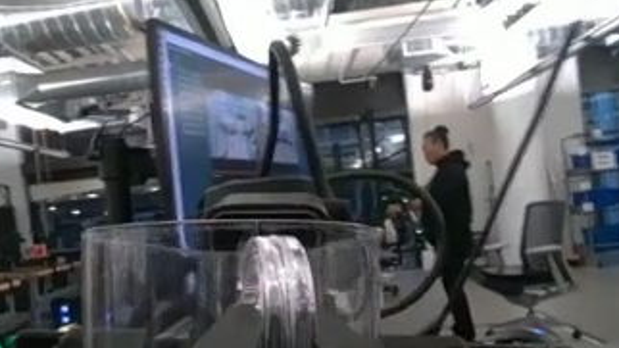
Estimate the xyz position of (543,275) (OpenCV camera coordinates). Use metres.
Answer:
(1.724, 0.775, 4.888)

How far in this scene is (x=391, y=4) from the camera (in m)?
4.699

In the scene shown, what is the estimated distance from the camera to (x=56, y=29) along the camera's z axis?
14.495ft

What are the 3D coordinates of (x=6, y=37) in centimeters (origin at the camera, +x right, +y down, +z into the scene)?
(-222.5, -101.2, 439.7)

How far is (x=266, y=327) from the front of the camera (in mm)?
98

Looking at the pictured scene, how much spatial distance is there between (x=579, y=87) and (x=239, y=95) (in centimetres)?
601.6

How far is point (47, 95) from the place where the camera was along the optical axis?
5.329 metres

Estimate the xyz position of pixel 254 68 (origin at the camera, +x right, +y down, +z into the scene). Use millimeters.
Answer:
(-109, -202, 1218)

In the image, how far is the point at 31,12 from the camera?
429.5 cm

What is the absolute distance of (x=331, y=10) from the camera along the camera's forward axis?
454.2 centimetres

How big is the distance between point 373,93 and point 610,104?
7.635ft

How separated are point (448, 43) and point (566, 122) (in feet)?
4.745

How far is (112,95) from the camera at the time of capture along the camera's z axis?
5.612m

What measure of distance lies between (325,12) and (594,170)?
3.449 metres

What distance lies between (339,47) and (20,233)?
339.6 cm

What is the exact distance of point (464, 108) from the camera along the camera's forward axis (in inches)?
240.49

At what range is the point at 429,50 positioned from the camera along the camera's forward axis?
6003 mm
